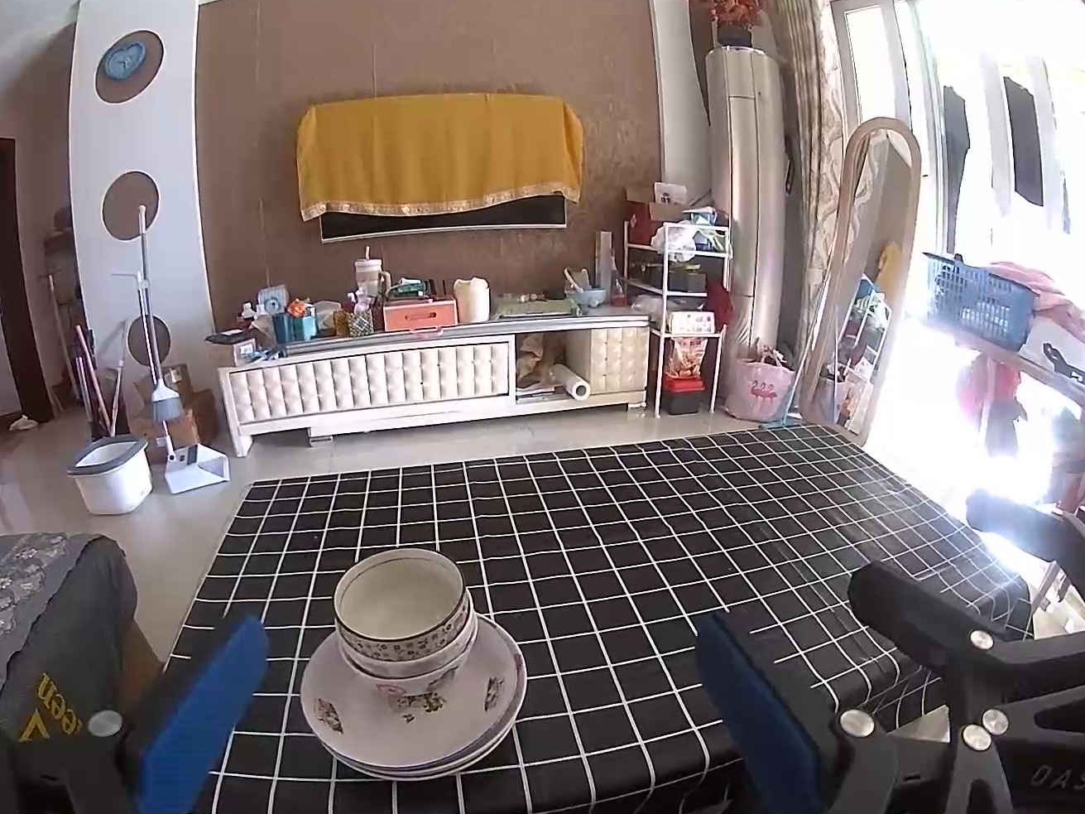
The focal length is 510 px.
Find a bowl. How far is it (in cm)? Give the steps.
Pixel: (403, 602)
Endpoints: (336, 623), (465, 586)
Size in the image = sqrt((465 - 336)^2 + (623 - 586)^2) = 134 px
Real size ≈ 9.4 cm
Distance = focal length * real size / size in the image = 510 * 9.4 / 134 = 35.8 cm
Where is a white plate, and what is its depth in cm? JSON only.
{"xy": [439, 725], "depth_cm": 35.5}
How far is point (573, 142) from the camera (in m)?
1.848
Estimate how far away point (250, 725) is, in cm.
37.0
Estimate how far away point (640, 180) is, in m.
2.031
